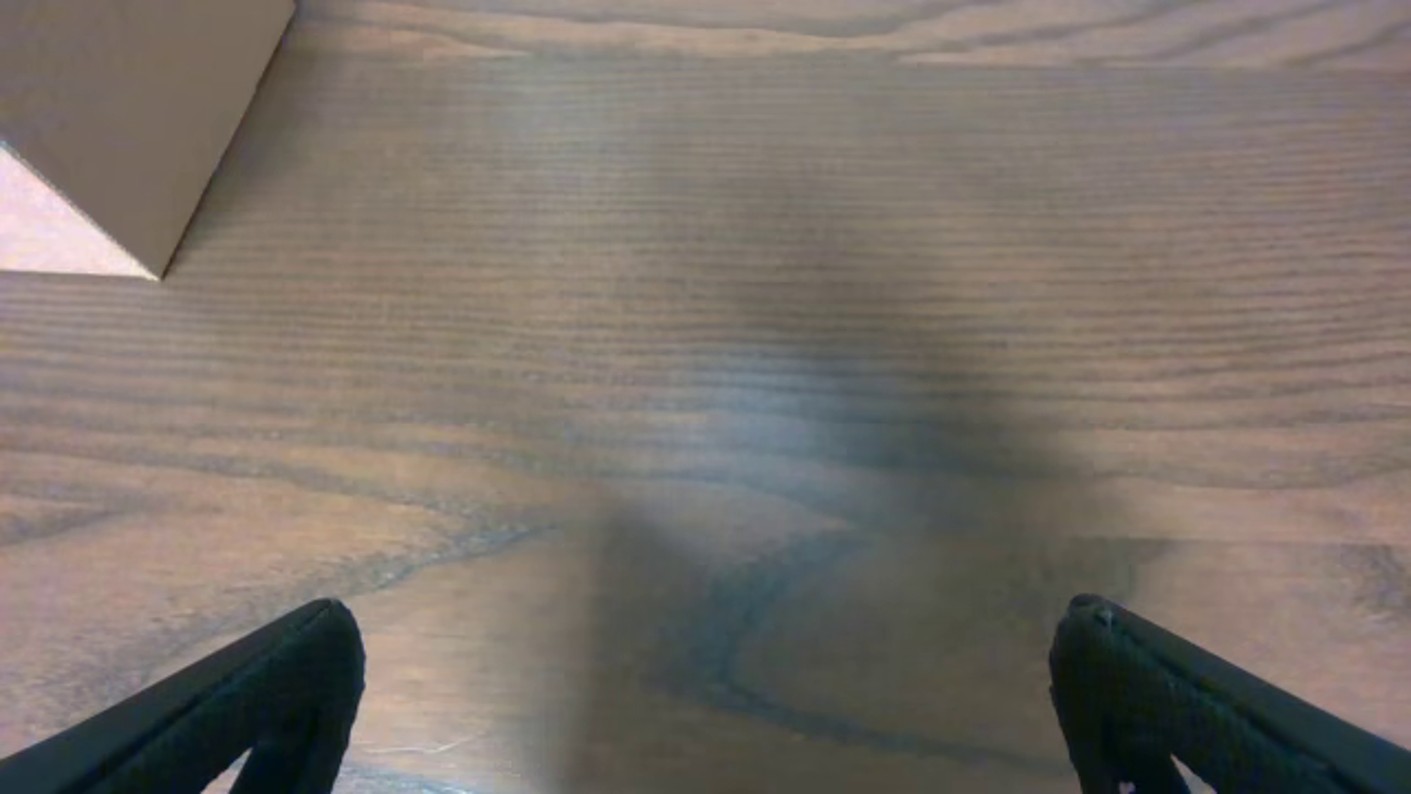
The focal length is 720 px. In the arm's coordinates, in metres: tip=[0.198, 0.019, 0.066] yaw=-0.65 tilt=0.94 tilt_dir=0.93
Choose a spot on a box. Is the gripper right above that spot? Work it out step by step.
Box: pixel (128, 73)
Going straight down, the gripper lands at: (703, 713)
Offset right in the picture ≈ -0.163 m
Offset up in the picture ≈ 0.162 m
Picture right, in the arm's axes = (cos(yaw), sin(yaw)) = (cos(-0.65), sin(-0.65)) = (0.796, -0.605)
Picture up, in the arm's axes = (-sin(yaw), cos(yaw)) = (0.605, 0.796)
Move = offset right × picture right + offset up × picture up = -0.163 × (0.796, -0.605) + 0.162 × (0.605, 0.796) = (-0.032, 0.228) m
Target = tip + move = (0.198, 0.019) + (-0.032, 0.228) = (0.166, 0.247) m
Length of the move = √((-0.032)² + 0.228²) = 0.230 m
Lined up (within 0.02 m)? 0.230 ≥ 0.02, so no
